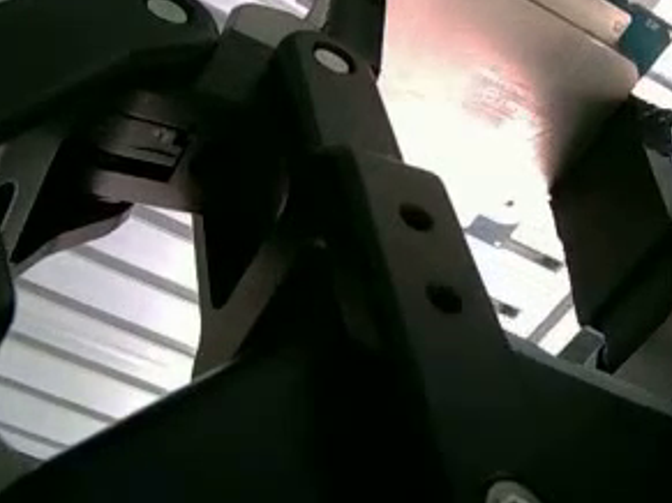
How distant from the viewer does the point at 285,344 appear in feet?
0.265

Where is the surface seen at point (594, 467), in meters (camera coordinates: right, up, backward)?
(0.022, -0.018, -0.078)

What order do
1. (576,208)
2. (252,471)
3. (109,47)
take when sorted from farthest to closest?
(576,208), (109,47), (252,471)

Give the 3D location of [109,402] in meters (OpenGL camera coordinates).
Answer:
(-0.134, -0.089, -0.580)

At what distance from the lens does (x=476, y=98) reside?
0.473ft

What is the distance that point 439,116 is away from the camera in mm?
147

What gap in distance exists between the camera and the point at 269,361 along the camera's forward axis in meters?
0.078

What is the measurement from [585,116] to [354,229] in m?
0.076

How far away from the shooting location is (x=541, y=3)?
0.440ft

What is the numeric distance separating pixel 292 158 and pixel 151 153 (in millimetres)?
19

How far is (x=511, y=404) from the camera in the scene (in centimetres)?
7.3

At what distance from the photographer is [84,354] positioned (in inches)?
21.86

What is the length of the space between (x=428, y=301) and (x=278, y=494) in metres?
0.020

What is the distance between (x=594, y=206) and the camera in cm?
14.3

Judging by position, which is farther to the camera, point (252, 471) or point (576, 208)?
point (576, 208)

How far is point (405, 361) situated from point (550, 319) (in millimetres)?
457

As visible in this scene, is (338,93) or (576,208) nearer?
(338,93)

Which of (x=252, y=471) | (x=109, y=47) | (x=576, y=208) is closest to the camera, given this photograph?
(x=252, y=471)

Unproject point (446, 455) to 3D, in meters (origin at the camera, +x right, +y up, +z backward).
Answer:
(0.008, -0.014, -0.066)

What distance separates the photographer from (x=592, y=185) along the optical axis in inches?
5.72

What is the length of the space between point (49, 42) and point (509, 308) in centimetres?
43.9

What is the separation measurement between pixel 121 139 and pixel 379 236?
1.49 inches
